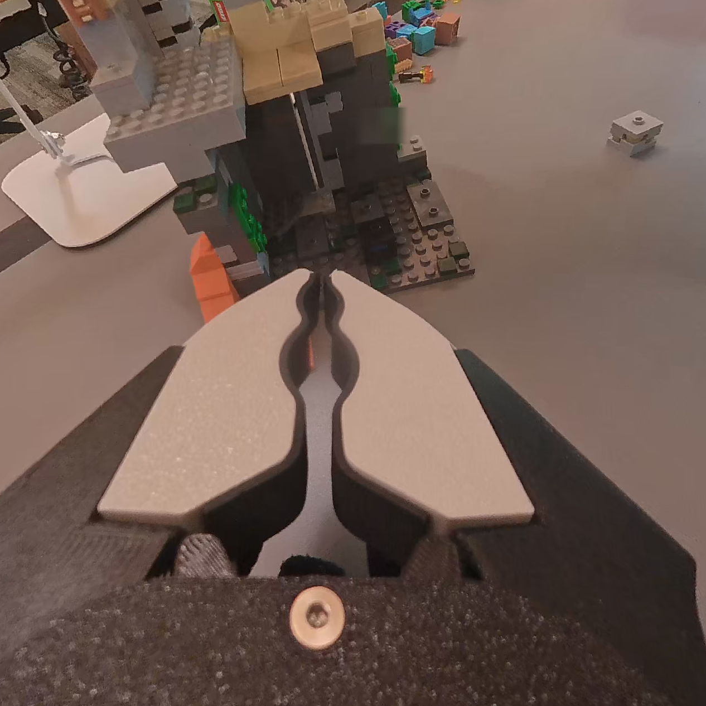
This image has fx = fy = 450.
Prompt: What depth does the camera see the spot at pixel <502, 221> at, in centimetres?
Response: about 22.5 centimetres

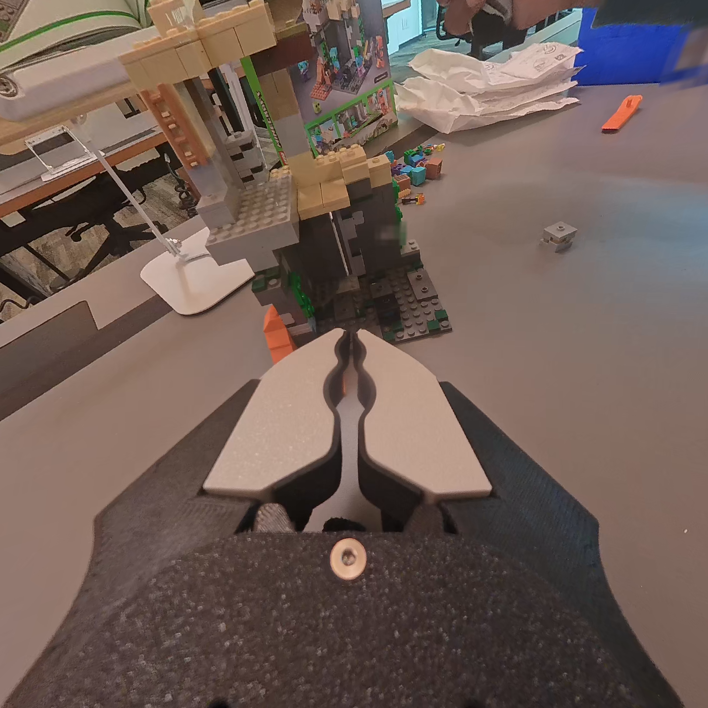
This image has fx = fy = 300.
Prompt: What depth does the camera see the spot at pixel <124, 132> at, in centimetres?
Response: about 133.6 centimetres

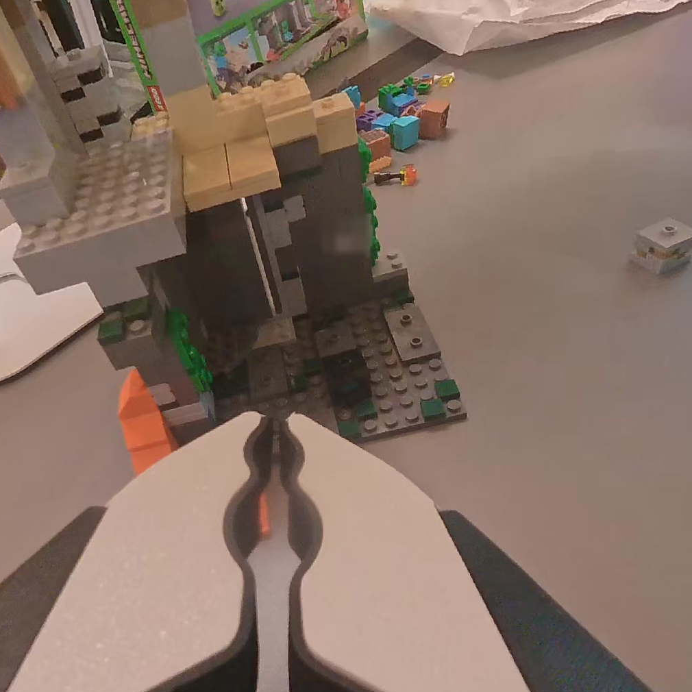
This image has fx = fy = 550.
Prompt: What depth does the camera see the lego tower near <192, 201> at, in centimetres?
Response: about 19.3 centimetres

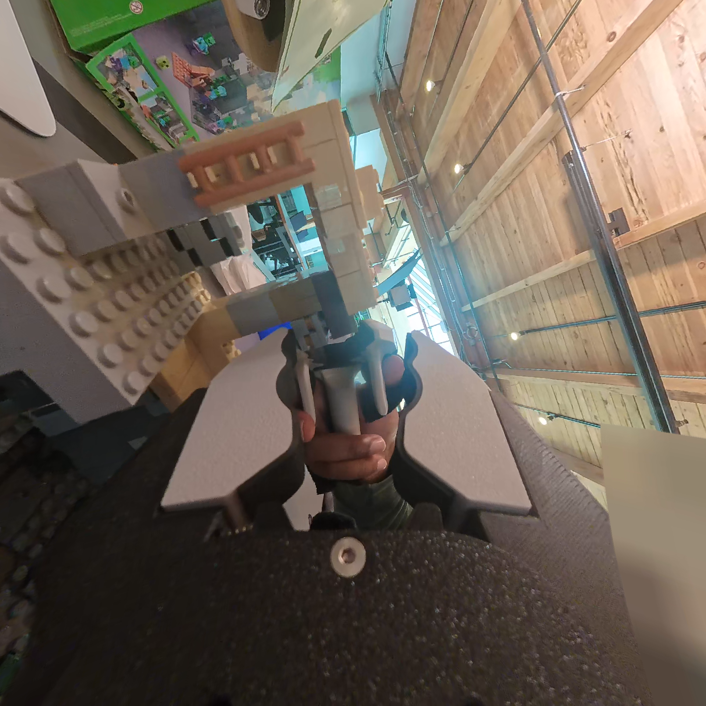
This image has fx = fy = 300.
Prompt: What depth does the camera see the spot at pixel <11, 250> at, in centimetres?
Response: about 5.5 centimetres

